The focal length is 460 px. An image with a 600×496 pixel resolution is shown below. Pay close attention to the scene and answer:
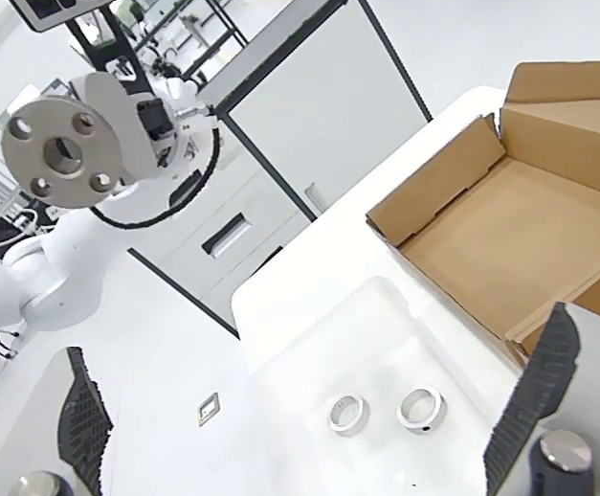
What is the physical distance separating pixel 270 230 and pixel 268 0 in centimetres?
491.2

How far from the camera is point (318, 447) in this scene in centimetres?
49.9

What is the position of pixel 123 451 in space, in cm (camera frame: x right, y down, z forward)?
(-87.4, 98.0, 212.4)

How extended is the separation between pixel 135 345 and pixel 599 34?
9.554 feet

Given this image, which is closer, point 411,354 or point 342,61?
point 411,354

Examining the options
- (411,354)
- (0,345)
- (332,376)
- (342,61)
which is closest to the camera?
(411,354)

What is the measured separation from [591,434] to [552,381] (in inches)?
0.48

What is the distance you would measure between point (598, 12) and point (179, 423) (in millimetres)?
2606

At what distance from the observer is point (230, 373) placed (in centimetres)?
193.4

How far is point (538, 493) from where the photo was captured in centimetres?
6.4

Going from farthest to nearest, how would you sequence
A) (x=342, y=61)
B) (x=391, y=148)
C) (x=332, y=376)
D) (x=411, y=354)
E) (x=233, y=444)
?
(x=233, y=444)
(x=391, y=148)
(x=342, y=61)
(x=332, y=376)
(x=411, y=354)

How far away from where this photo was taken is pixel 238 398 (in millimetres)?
1775

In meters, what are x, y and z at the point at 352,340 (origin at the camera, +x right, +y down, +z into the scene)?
(0.060, 0.122, 0.589)

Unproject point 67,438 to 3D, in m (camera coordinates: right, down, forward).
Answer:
(-0.049, 0.039, 0.092)

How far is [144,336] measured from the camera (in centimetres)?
287.2

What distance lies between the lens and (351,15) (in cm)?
100.0

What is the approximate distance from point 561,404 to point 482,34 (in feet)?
9.798

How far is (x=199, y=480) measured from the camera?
5.244 ft

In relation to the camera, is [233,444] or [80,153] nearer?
[80,153]

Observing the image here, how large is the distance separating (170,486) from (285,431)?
56.25 inches

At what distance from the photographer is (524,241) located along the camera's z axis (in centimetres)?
51.7

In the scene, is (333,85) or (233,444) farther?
(233,444)

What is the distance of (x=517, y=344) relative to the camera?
1.180 ft
